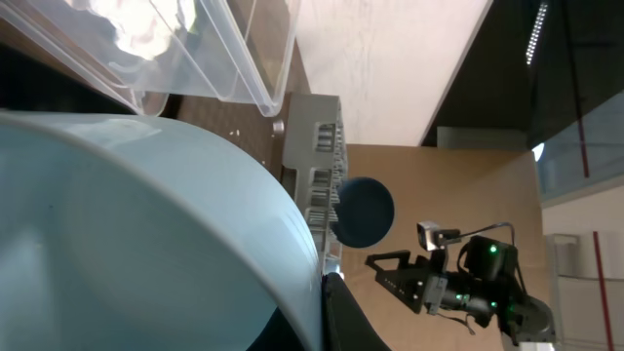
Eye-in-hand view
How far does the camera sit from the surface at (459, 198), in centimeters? Around 114.2 centimeters
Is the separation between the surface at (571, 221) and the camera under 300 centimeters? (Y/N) Y
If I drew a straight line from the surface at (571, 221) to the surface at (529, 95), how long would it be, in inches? Around 60.9 inches
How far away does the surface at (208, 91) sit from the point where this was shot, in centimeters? Around 19.6 centimeters
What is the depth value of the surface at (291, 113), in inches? Around 25.5 inches
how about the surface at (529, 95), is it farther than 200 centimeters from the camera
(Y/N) N
